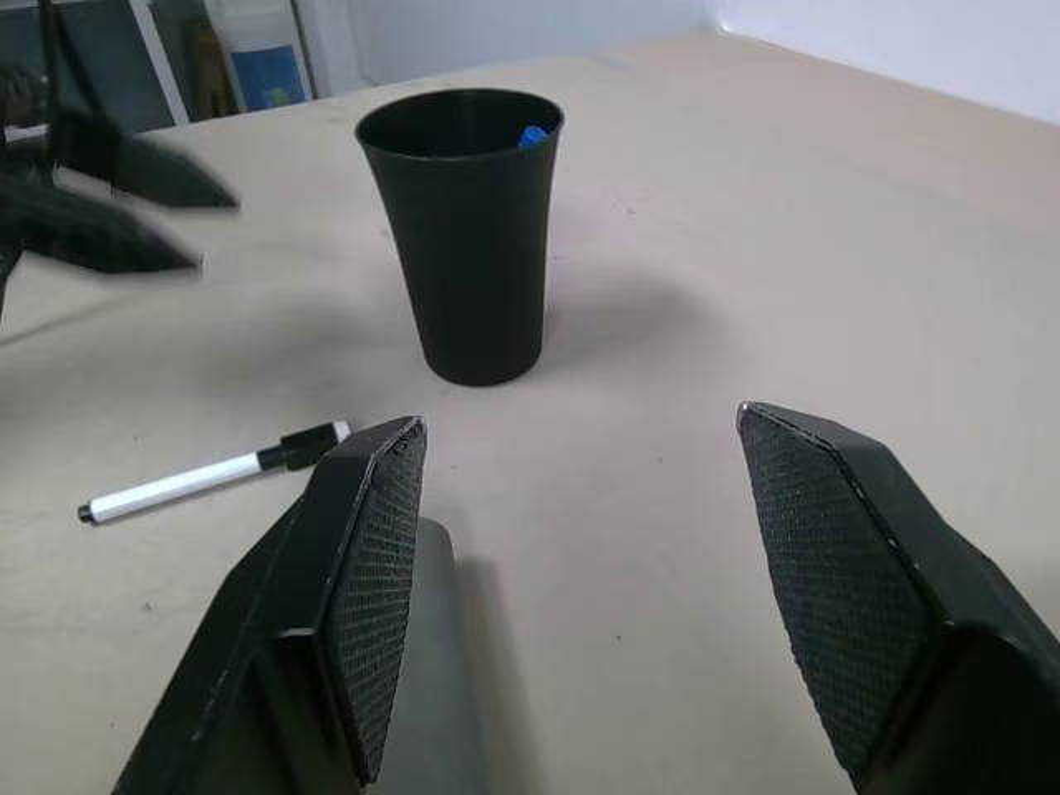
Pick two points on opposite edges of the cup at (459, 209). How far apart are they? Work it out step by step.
Actual size ≈ 13.1 cm
Endpoints: (459, 90), (459, 383)
Size in pixels = 383 - 90 = 293 px
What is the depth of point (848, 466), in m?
0.072
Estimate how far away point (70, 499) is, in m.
0.276
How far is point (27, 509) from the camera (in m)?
0.273
